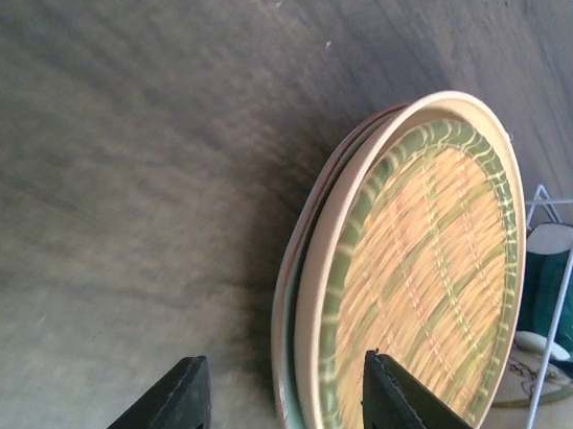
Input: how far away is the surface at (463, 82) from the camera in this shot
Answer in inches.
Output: 10.7 inches.
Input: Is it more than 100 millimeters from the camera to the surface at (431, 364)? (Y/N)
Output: Y.
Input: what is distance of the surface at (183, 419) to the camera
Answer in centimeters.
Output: 7.2 centimeters.
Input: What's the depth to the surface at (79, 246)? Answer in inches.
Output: 4.8 inches.
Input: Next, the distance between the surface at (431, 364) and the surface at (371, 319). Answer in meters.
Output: 0.065 meters.
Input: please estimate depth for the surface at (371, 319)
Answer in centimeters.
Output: 17.9 centimeters.
